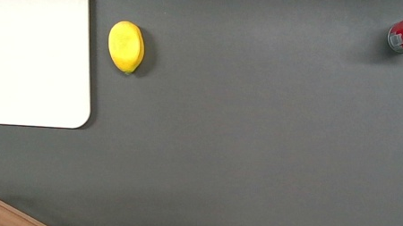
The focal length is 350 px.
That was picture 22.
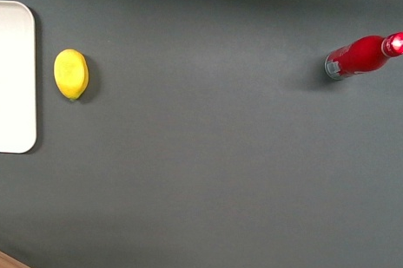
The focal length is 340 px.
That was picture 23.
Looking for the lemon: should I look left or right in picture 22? left
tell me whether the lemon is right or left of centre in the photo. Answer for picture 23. left
